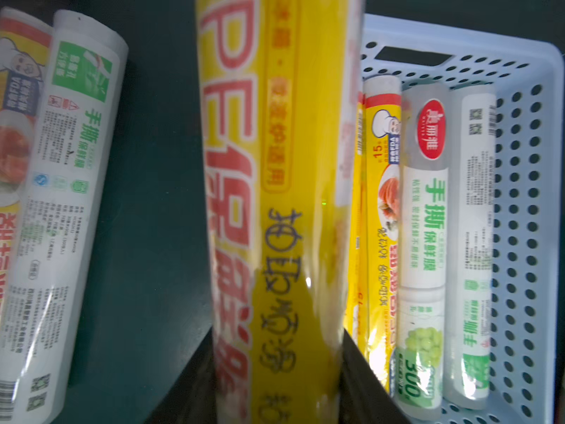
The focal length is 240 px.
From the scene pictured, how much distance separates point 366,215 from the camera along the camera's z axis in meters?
0.219

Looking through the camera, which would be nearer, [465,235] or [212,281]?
[212,281]

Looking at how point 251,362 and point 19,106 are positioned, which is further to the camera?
point 19,106

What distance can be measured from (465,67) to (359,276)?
0.640 feet

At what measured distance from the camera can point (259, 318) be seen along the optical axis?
2.38 inches

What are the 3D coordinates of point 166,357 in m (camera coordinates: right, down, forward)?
(-0.113, 0.133, 0.232)

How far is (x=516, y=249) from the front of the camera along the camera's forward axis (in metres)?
0.227

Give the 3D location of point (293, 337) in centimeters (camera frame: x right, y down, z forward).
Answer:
(0.3, 3.0, 6.1)

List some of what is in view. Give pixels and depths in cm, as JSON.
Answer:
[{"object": "yellow roll", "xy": [273, 220], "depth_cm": 5.7}]

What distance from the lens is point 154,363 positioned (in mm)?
231

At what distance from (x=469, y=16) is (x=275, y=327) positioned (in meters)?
0.386

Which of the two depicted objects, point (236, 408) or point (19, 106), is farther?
point (19, 106)

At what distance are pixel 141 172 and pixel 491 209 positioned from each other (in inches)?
13.11

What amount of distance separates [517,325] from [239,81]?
1.046ft

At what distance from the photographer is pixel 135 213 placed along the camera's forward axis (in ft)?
0.725

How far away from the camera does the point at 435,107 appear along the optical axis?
214 mm

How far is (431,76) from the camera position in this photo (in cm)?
21.7

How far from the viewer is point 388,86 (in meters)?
0.211
